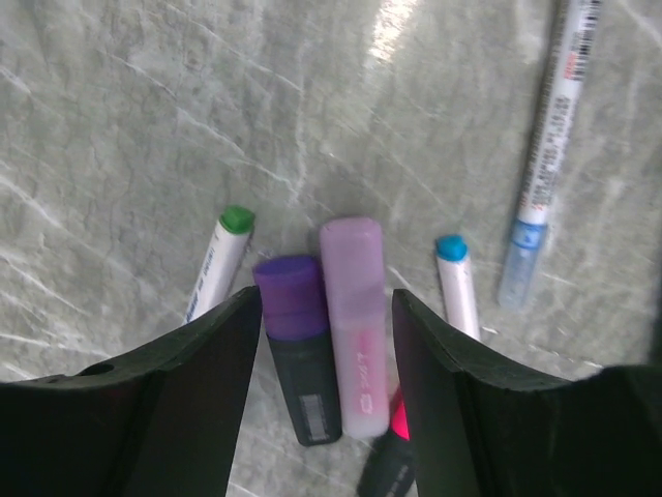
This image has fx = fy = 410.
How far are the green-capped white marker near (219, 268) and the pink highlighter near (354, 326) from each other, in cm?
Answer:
Close to 5.9cm.
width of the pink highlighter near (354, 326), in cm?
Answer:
I'd say 2.3cm.
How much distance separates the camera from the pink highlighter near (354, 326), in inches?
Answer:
Somewhere near 6.6in.
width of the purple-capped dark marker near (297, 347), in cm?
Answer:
roughly 2.6cm
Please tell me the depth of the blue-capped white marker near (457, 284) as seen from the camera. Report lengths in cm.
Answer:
Approximately 17.0cm.
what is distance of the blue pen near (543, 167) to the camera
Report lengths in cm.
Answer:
Depth: 15.1cm.
